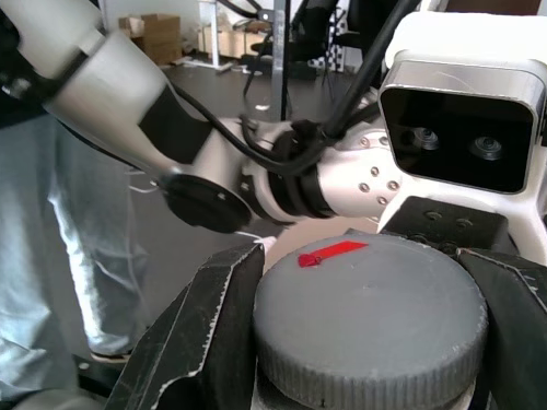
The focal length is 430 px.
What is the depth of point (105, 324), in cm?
103.9
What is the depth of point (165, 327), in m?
0.069
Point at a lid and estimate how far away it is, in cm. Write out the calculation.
Pixel: (371, 332)
Endpoints: (255, 326), (486, 326)
Apparent span = 486 - 255 = 231 px
Real span ≈ 4.2 cm
Depth = focal length · real span / apparent span = 430 · 4.2 / 231 = 7.8 cm
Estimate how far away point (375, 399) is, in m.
0.068
